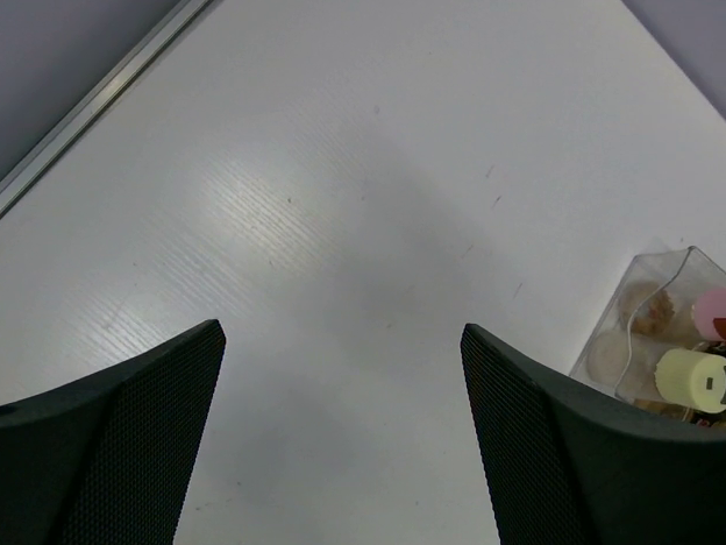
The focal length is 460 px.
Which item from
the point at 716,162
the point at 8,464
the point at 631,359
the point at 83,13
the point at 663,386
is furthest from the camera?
the point at 716,162

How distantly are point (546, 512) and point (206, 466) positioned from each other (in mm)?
343

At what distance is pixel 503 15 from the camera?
44.1cm

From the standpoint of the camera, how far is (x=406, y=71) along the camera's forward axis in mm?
415

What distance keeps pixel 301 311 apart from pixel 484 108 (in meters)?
0.256

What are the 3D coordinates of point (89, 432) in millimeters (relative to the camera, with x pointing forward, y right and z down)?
(78, -48, 28)

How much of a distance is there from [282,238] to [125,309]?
135mm

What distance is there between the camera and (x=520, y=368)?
0.102 metres

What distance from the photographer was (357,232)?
0.399 meters

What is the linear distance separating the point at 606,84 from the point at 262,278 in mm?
400

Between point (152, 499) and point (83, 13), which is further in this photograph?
point (83, 13)

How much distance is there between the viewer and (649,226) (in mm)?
477

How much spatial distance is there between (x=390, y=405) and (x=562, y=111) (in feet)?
1.093

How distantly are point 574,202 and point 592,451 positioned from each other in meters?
0.439

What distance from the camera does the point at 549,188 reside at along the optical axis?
1.470 feet

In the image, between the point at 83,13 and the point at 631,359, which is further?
the point at 631,359

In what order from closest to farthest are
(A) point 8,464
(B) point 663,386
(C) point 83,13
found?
(A) point 8,464, (C) point 83,13, (B) point 663,386

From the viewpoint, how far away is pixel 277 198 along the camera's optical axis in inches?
15.05

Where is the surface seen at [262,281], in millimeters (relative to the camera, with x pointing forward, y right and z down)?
(377, -84, 7)

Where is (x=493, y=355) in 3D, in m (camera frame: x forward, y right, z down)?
(0.114, 0.033, 0.021)

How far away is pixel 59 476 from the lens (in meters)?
0.070

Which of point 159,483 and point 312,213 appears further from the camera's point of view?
point 312,213

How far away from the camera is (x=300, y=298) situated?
15.14 inches
